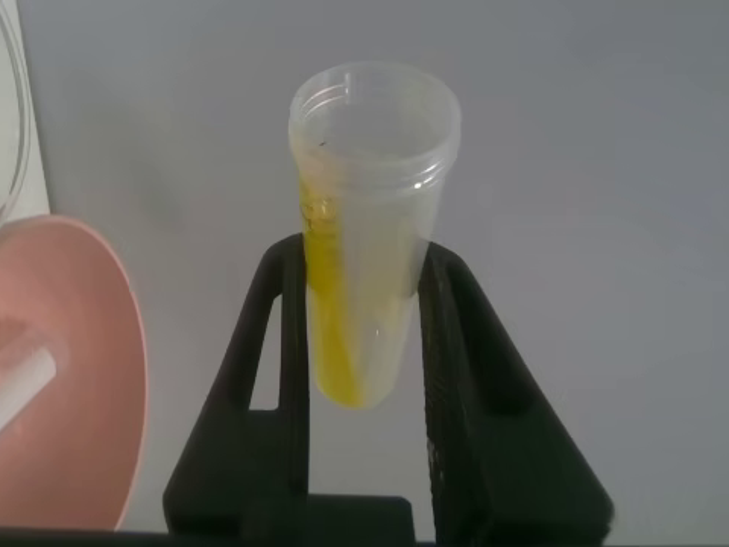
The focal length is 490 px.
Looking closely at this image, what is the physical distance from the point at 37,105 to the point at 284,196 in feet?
0.520

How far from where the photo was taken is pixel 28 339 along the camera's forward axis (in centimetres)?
22.1

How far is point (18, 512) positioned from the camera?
19.5 centimetres

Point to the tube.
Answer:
(360,228)

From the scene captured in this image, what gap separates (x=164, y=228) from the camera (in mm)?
299

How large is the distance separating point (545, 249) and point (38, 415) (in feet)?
0.977

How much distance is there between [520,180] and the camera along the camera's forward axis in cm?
30.7

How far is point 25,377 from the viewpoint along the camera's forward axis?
0.218 meters

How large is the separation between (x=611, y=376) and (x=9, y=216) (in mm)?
380

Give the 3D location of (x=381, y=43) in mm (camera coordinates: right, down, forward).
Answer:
(10, -132, 285)

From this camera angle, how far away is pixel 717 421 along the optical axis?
1.148 feet

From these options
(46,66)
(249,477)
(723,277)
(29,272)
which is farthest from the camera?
(723,277)

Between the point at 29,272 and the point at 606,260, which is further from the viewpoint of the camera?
the point at 606,260

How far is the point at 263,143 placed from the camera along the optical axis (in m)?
0.292

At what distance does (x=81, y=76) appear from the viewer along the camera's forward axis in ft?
0.910

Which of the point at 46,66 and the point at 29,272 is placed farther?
the point at 46,66

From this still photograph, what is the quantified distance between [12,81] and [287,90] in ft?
0.512

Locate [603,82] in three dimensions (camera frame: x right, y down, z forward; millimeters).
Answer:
(138, -110, 298)
